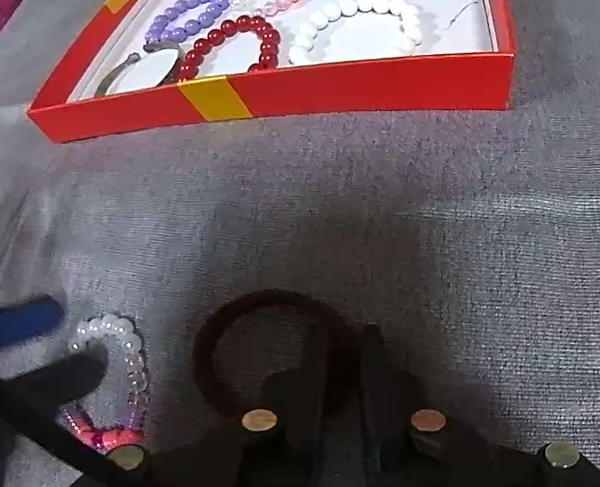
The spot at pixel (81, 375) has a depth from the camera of 14.0cm.
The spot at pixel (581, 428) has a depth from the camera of 9.8cm.
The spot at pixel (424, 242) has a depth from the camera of 14.0cm.
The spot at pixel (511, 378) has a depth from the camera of 11.2cm.
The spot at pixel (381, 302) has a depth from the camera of 13.5cm.
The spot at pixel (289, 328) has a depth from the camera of 13.9cm.
